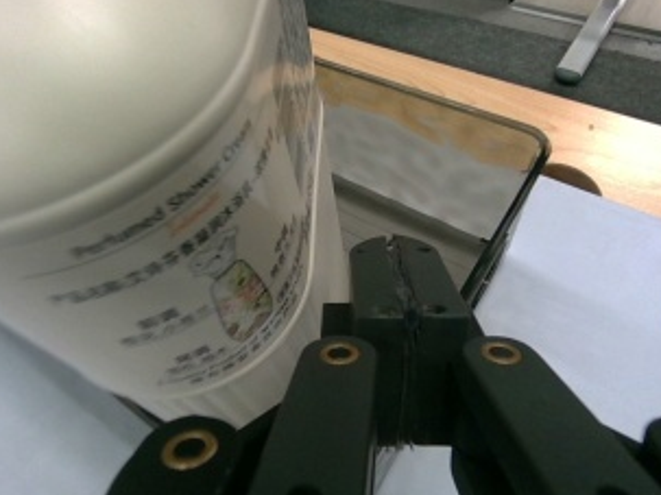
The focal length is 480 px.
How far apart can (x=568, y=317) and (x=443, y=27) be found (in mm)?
1386

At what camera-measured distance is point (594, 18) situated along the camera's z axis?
50.33 inches

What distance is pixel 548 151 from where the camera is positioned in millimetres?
165

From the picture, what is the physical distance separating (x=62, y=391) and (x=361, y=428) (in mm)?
209

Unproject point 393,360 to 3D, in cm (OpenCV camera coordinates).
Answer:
(1.1, 1.9, 7.9)

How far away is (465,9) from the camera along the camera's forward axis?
1423 mm

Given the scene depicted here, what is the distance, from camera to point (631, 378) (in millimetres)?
189

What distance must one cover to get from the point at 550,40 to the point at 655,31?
28.3 cm

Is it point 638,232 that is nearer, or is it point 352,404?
point 352,404

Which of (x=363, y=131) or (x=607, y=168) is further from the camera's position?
(x=607, y=168)

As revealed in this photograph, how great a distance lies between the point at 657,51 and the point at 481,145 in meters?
1.395

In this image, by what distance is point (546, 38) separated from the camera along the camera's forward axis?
130.6 centimetres

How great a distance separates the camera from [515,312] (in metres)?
0.211

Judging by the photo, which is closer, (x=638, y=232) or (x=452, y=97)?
(x=638, y=232)

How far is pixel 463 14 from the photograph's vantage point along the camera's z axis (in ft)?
4.631

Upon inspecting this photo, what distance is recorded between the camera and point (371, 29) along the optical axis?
4.690ft

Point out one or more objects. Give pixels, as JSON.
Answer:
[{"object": "cream bottle", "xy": [105, 151]}]

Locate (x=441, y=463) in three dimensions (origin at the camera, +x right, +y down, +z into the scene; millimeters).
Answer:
(43, 84, 182)
